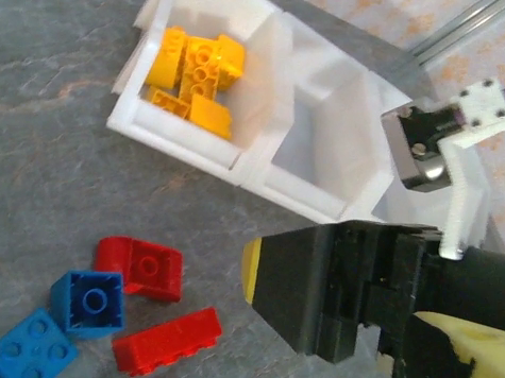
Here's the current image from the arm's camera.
From the wrist camera view, is the blue lego @ [85, 299] on the gripper's left side? (yes/no)
yes
From the wrist camera view, is the red lego @ [172, 340] on the gripper's left side? (yes/no)
yes
From the wrist camera view, is the blue brick @ [36, 350] on the gripper's left side? (yes/no)
yes
How far does the arm still need to advance before the fingertips are even with the blue brick @ [36, 350]?
~7.8 centimeters
